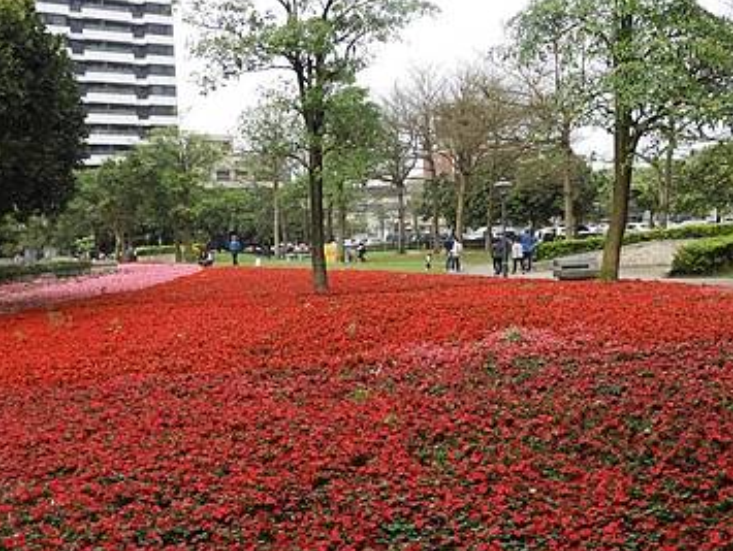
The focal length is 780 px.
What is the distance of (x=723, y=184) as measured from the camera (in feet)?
114

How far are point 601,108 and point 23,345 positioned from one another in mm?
11028

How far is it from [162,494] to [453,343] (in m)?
4.90

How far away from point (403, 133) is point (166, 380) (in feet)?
120

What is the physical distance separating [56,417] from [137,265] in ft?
118

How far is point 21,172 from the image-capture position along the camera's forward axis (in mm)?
15749

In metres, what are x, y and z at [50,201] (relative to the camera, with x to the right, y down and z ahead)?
(-6.87, -1.60, 17.69)

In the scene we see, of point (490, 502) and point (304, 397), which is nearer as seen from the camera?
point (490, 502)

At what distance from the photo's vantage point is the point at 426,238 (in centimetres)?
6589

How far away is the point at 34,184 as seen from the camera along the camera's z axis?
16.5 m

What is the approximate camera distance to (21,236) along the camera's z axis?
173 ft

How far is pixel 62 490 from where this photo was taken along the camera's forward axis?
5.07 metres

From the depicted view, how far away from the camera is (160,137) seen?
4503 cm

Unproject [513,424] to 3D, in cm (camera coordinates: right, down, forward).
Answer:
(108, 110, 569)

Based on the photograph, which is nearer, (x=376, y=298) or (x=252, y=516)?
(x=252, y=516)

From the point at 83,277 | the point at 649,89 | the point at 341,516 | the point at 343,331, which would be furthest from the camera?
the point at 83,277

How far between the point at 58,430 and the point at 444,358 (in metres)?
3.82

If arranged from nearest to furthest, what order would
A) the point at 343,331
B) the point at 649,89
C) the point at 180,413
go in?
the point at 180,413 < the point at 343,331 < the point at 649,89

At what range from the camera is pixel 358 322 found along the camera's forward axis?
1130 centimetres

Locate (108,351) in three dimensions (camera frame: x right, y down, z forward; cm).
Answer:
(-332, 100, 1032)

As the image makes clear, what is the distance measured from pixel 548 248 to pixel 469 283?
1334 cm

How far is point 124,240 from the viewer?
53938 mm

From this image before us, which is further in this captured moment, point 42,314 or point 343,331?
point 42,314
